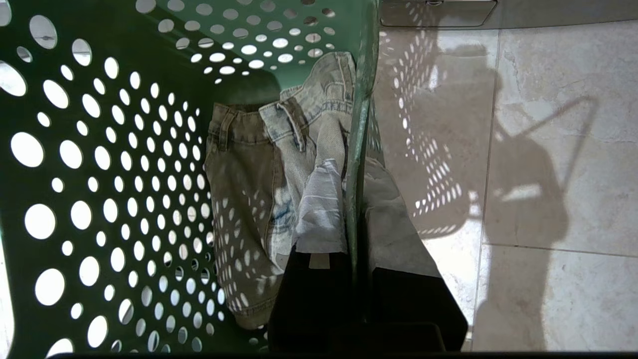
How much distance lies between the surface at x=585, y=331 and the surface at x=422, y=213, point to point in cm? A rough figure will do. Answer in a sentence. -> As the crow flies, the surface at x=585, y=331 to the surface at x=422, y=213 is 38 centimetres.
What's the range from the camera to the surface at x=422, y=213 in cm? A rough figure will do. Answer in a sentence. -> From the look of it, the surface at x=422, y=213 is 61 centimetres from the camera.
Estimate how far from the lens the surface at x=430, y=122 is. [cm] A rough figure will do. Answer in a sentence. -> Along the camera's viewing axis, the surface at x=430, y=122 is 58 centimetres out.
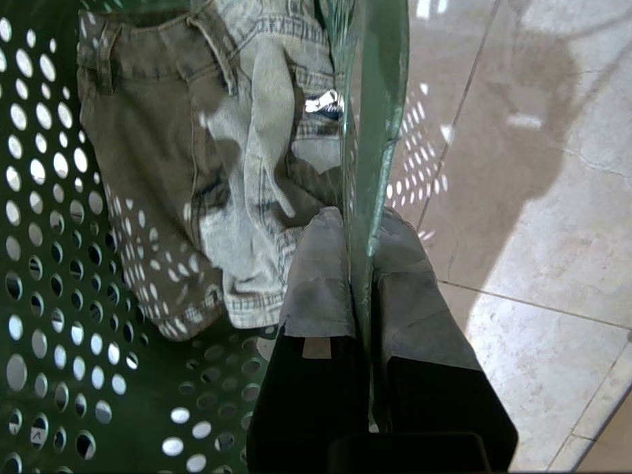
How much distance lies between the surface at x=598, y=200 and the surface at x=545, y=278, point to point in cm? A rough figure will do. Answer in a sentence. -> As the crow flies, the surface at x=598, y=200 to the surface at x=545, y=278 is 12 centimetres.
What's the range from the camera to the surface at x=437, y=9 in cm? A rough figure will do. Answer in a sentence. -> From the look of it, the surface at x=437, y=9 is 47 centimetres from the camera.
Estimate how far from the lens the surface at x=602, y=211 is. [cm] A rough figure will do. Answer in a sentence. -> Along the camera's viewing axis, the surface at x=602, y=211 is 55 centimetres out.
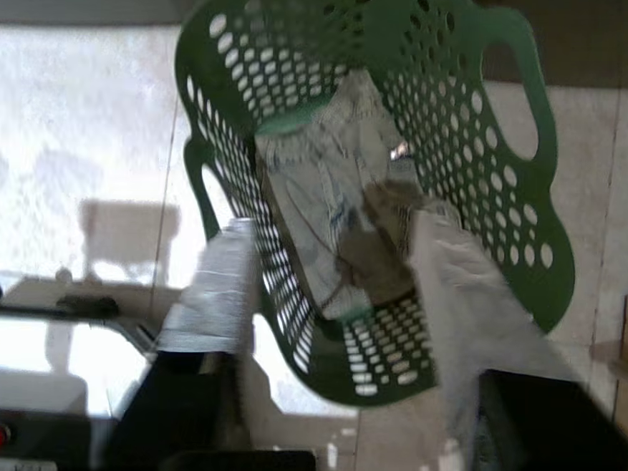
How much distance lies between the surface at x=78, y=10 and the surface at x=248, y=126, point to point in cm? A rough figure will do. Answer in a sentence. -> As the crow flies, the surface at x=78, y=10 to the surface at x=248, y=126 is 30 centimetres.
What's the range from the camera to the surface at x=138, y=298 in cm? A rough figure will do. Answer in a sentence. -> From the look of it, the surface at x=138, y=298 is 68 centimetres from the camera.
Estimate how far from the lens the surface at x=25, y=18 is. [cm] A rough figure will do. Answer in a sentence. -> Along the camera's viewing axis, the surface at x=25, y=18 is 67 centimetres out.
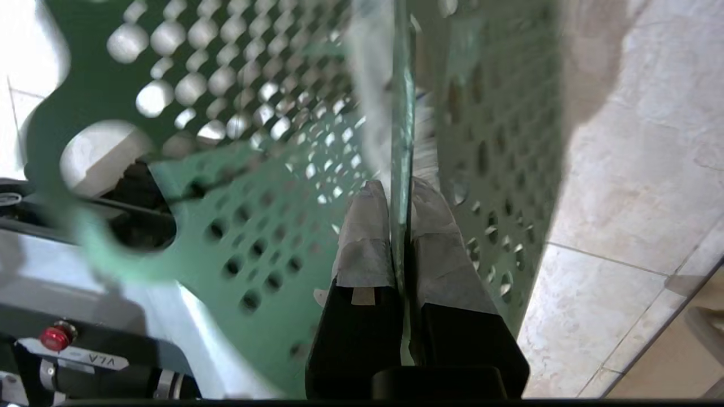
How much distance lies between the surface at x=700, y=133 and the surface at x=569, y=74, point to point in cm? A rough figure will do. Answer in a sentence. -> As the crow flies, the surface at x=700, y=133 to the surface at x=569, y=74 is 19 centimetres.
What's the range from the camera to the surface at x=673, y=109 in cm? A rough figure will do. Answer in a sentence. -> From the look of it, the surface at x=673, y=109 is 44 centimetres from the camera.
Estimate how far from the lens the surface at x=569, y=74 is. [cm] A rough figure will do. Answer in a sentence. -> Along the camera's viewing axis, the surface at x=569, y=74 is 44 centimetres out.
